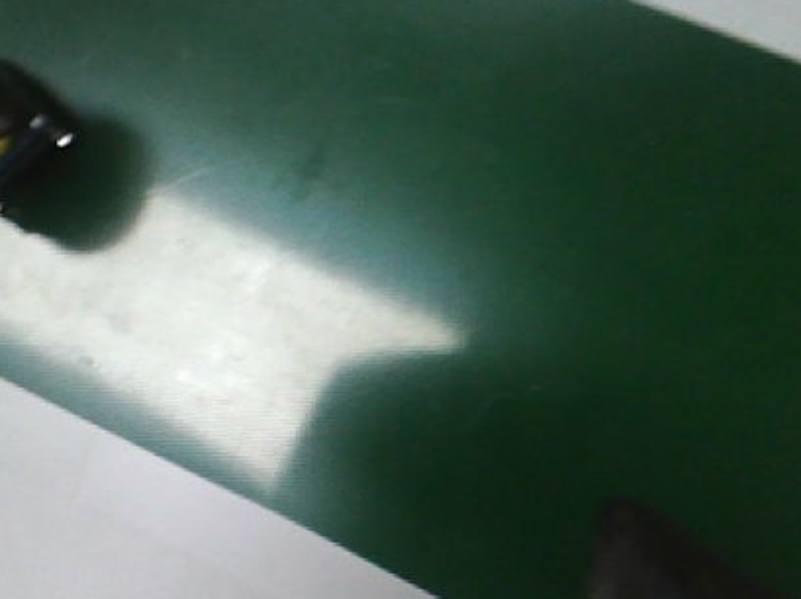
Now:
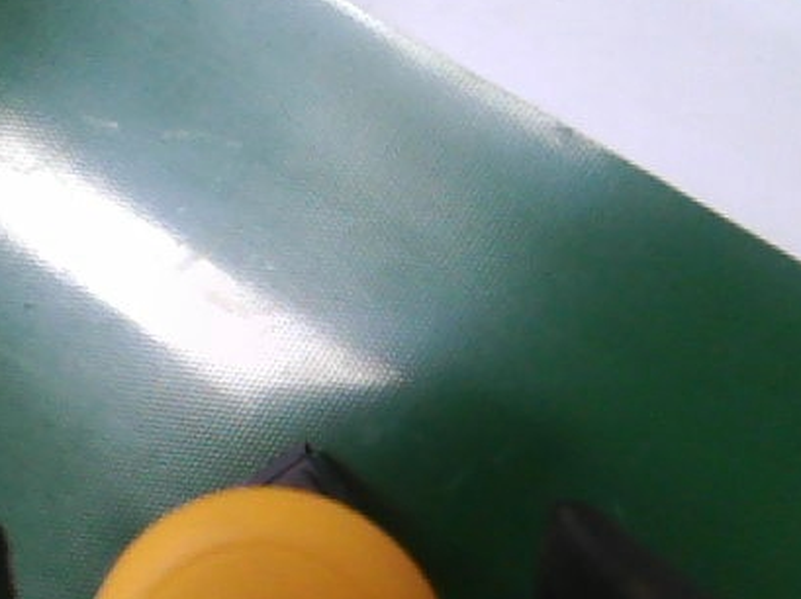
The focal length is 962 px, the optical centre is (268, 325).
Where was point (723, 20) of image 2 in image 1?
out of view
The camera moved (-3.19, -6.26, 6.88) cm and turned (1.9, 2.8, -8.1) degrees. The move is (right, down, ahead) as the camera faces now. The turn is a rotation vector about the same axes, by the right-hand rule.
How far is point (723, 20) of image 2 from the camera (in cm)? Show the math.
Match in image 1: out of view, so can't triangulate
Depth ≈ 24.1 cm
